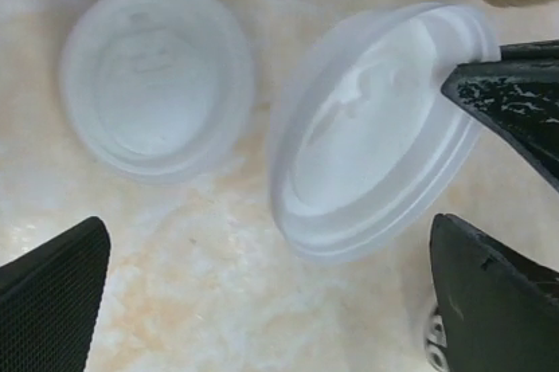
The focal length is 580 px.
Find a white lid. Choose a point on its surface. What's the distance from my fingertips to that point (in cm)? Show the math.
Where the fingertips would meet: pixel (268, 230), depth ≈ 14.9 cm
White lid: pixel (157, 66), depth ≈ 29.8 cm
Ahead = object depth - fingertip depth = 29.8 - 14.9 = 14.9 cm
Right of the fingertips ≈ -5.7 cm
Down from the fingertips ≈ -6.5 cm
Distance = sqrt(ahead^2 + right^2 + down^2) = sqrt(14.9^2 + (-5.7)^2 + (-6.5)^2) = 17.2 cm
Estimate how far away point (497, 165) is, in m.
0.425
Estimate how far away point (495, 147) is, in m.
0.422
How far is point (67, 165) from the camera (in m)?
0.282
